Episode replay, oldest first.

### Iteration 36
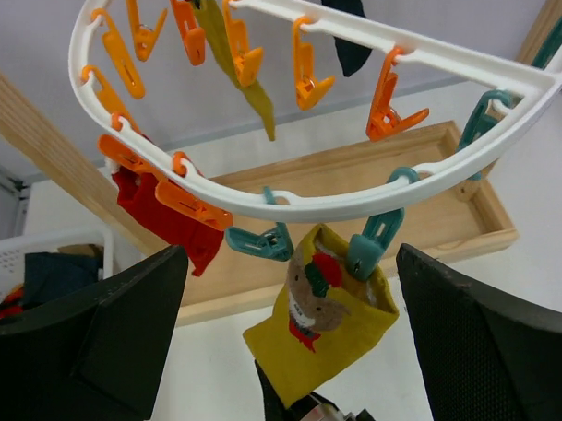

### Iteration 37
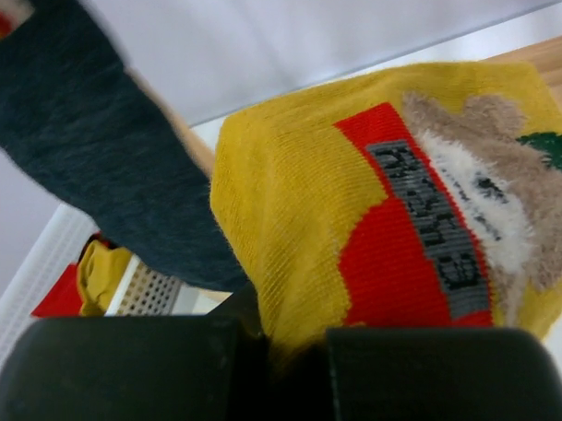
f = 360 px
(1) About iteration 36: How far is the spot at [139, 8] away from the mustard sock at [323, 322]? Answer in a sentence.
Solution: The segment joining the spot at [139, 8] and the mustard sock at [323, 322] has a length of 53.3 centimetres.
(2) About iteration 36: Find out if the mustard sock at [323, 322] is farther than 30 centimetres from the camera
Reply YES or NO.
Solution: NO
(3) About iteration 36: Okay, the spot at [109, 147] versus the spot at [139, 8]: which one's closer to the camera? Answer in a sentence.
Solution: Between the spot at [109, 147] and the spot at [139, 8], the one closer to the camera is the spot at [109, 147].
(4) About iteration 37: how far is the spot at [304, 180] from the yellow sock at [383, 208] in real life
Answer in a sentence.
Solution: The distance of the yellow sock at [383, 208] from the spot at [304, 180] is about 1.6 centimetres.
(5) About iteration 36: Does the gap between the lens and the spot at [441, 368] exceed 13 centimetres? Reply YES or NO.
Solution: NO
